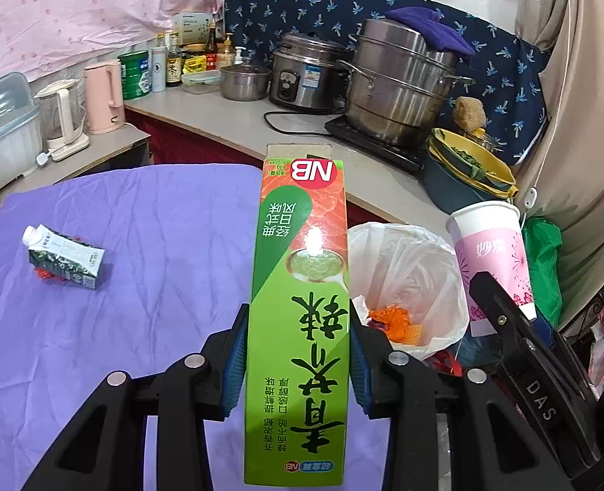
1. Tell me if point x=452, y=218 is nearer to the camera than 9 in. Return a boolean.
true
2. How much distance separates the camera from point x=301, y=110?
31.7 in
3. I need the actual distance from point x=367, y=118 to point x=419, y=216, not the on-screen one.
11.6 in
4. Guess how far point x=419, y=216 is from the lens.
20.3 in
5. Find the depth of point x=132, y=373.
9.4 in
